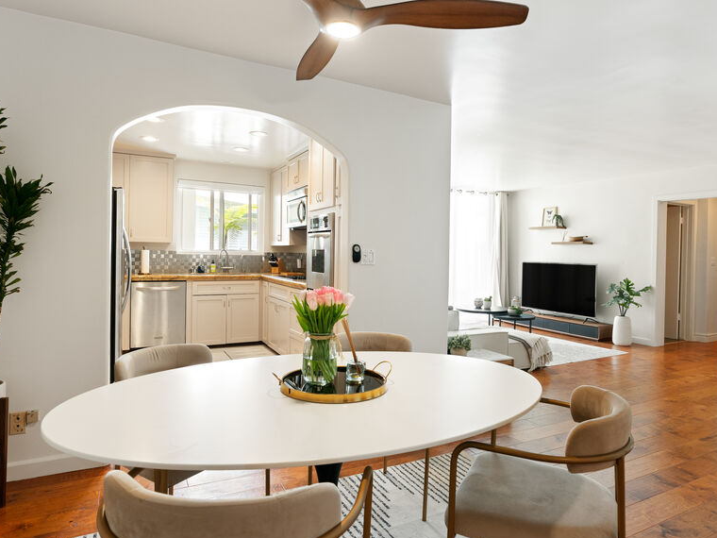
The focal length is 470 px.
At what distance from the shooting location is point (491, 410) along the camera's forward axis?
1.45m

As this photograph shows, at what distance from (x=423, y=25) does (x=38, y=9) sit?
206 cm

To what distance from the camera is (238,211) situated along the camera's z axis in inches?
263

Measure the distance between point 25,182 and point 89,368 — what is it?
3.45 ft

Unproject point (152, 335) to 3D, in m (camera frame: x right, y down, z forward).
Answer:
(-2.36, 0.75, 5.45)

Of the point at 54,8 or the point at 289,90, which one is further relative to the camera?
the point at 289,90

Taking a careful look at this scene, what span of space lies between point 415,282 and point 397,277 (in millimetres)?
169

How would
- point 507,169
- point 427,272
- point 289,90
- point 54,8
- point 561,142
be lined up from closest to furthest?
point 54,8, point 289,90, point 427,272, point 561,142, point 507,169

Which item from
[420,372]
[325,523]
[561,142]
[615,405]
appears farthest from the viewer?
[561,142]

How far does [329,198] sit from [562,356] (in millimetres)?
3814

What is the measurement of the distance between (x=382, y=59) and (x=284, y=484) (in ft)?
8.26

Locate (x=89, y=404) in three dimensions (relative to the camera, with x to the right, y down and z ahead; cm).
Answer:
(-80, 40, 143)

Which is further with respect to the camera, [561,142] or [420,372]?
[561,142]

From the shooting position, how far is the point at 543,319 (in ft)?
25.5

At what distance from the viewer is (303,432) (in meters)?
1.25

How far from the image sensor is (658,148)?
5076 mm

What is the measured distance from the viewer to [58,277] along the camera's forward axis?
2.55 meters

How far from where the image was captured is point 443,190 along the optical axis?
3.75 m

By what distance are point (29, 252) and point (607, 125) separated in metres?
4.51

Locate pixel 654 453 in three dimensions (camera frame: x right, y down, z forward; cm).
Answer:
(189, 117, 305)

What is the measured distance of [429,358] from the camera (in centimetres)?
216

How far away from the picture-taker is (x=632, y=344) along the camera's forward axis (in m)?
6.76

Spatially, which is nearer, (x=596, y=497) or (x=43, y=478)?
(x=596, y=497)
